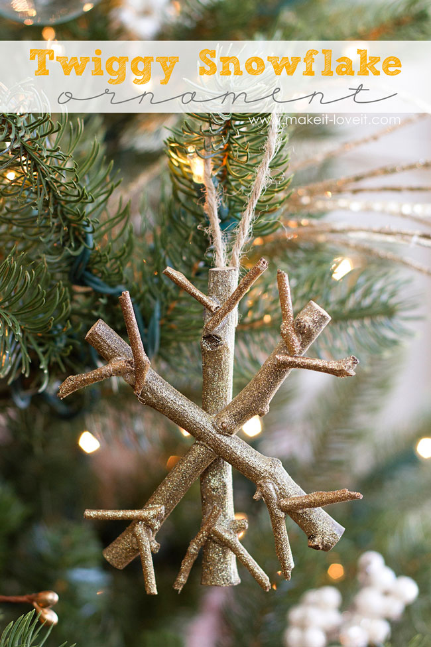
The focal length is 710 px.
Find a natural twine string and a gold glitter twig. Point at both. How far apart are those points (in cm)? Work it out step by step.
Natural twine string: pixel (256, 190), depth ~ 22.3 cm
Gold glitter twig: pixel (213, 403), depth ~ 23.0 cm
Gap across the image ~ 6.9 cm
Depth gap = 23.0 - 22.3 = 0.7 cm
Straight-line distance = sqrt(gap across the image**2 + depth gap**2) = sqrt(6.9**2 + 0.7**2) = 6.9 cm
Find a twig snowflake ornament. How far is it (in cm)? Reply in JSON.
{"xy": [221, 418], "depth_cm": 22.2}
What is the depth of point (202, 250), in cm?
25.7
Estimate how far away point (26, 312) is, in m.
0.229
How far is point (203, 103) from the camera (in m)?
0.224
